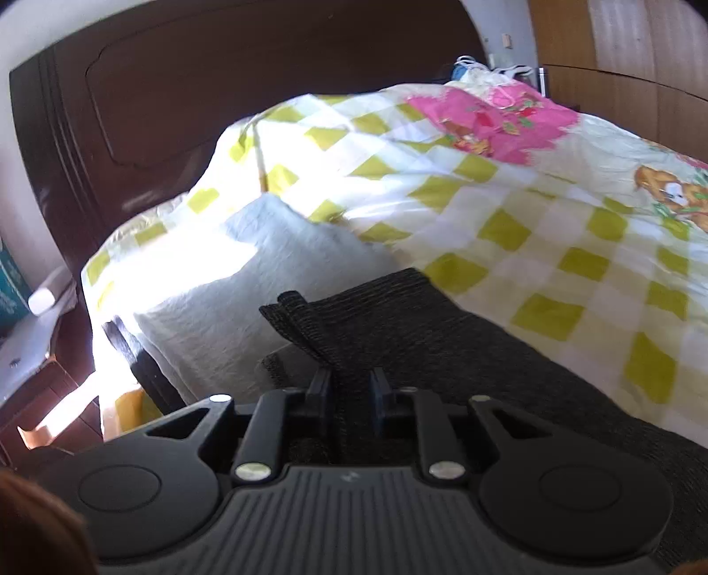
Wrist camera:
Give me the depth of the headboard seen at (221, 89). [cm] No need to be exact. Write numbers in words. Fifty-nine centimetres.
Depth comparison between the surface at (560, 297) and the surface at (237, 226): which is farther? The surface at (237, 226).
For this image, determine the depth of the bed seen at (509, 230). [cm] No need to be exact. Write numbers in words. Thirty-seven centimetres.
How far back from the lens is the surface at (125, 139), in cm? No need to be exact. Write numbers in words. Fifty-one centimetres.
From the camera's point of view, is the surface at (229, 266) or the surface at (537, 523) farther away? The surface at (229, 266).
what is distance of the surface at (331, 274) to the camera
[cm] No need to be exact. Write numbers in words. Twenty-nine centimetres.
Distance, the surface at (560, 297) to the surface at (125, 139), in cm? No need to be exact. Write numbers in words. Seventy-nine centimetres.
